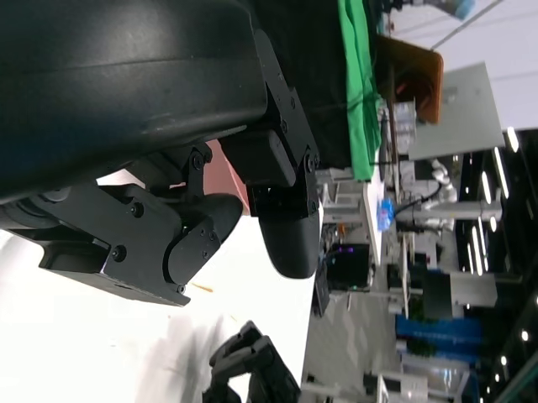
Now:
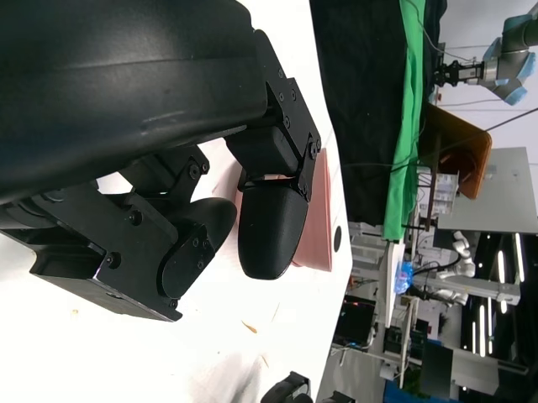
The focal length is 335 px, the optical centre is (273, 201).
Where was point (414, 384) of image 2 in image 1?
[421, 312]
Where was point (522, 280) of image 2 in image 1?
[506, 194]
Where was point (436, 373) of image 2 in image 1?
[437, 297]
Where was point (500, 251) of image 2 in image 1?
[483, 172]
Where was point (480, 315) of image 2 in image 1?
[473, 236]
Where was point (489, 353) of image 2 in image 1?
[486, 270]
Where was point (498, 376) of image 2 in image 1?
[496, 289]
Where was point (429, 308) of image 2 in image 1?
[424, 240]
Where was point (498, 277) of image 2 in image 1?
[485, 196]
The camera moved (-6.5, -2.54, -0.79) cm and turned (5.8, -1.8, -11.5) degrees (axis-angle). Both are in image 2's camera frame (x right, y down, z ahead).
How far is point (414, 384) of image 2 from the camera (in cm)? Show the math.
In image 1: (421, 312)
Lens distortion: small
Without the rotation = (421, 312) rotated by (-5.8, 1.8, 11.5) degrees = (410, 383)
Shift in x = 410 - 414 = -4 px, too small to triangulate
Depth ≈ 367.1 cm
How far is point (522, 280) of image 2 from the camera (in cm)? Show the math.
In image 1: (506, 194)
Lens distortion: small
Without the rotation = (506, 194) rotated by (-5.8, 1.8, 11.5) degrees = (518, 277)
Shift in x = 518 - 522 = -4 px, too small to triangulate
Depth ≈ 464.5 cm
